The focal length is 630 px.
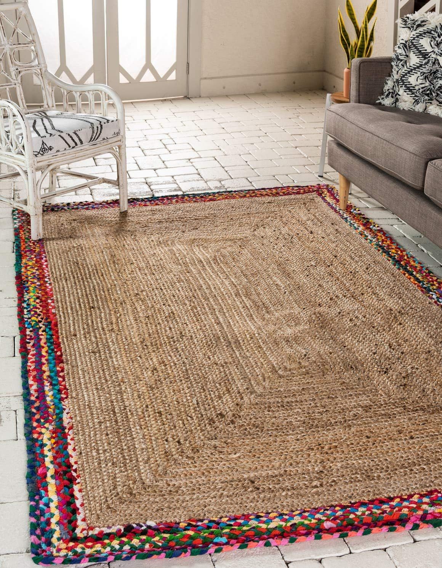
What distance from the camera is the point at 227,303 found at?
7.94 ft

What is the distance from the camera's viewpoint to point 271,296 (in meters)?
2.47

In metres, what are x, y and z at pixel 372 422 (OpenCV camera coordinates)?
(0.43, 0.40, 1.80)

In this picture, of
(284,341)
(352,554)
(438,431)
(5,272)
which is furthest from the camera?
(5,272)

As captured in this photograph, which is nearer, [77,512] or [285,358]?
[77,512]

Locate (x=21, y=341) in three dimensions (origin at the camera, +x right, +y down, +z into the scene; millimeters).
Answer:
(-677, 197, 2150)

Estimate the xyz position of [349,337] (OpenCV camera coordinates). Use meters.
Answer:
(0.45, 0.19, 2.22)

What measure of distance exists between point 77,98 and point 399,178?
1.61 metres

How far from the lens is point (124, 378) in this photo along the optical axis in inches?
77.5

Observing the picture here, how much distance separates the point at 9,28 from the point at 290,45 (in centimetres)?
250

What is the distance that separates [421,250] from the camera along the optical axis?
290 centimetres

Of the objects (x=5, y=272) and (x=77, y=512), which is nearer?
(x=77, y=512)

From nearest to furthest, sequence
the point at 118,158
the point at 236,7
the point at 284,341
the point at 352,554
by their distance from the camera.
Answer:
1. the point at 352,554
2. the point at 284,341
3. the point at 118,158
4. the point at 236,7

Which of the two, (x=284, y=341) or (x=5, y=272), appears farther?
(x=5, y=272)

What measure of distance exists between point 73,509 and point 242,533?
402 millimetres

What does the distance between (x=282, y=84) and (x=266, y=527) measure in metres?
5.19

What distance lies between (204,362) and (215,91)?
14.0ft

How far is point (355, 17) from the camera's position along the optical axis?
448 cm

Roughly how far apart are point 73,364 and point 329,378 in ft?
2.68

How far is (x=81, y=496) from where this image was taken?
1.53 m

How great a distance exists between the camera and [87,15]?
16.9ft

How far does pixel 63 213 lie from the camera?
10.5ft

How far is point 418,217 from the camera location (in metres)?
2.61
